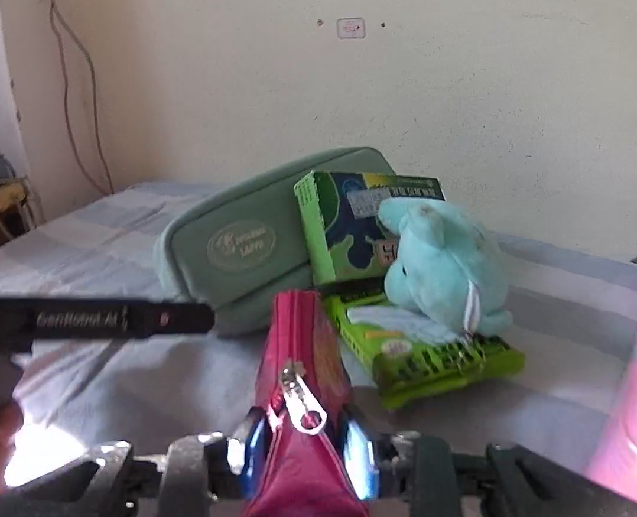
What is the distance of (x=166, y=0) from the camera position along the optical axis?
0.526 meters

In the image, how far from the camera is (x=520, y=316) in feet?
0.912

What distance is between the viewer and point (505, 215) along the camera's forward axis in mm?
423

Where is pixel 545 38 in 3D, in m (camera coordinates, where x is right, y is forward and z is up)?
(0.204, 0.328, 0.206)

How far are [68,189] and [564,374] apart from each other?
0.835 meters

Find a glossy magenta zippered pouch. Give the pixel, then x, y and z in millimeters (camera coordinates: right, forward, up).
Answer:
(306, 405), at (-3, 117, -40)

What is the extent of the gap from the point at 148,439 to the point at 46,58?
767 millimetres

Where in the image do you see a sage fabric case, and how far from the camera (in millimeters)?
[239,244], 273 millimeters

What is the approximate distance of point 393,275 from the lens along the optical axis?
245mm

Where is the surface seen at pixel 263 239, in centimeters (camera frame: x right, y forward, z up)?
(-3.5, 28.2, 1.2)

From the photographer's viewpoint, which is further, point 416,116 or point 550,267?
point 416,116

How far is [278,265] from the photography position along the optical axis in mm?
281

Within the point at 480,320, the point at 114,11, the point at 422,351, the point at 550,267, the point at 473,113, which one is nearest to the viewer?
the point at 480,320

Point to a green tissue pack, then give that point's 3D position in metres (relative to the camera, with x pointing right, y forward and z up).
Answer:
[439, 363], at (0.059, 0.203, -0.050)

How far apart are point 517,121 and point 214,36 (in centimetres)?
38.2

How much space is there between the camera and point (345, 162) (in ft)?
1.062

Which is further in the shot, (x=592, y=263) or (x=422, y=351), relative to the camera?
(x=592, y=263)

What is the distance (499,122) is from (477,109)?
2.5 cm

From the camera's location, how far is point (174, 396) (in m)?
0.224

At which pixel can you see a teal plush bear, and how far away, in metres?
(445, 267), 0.191 metres

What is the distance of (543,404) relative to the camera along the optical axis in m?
0.203
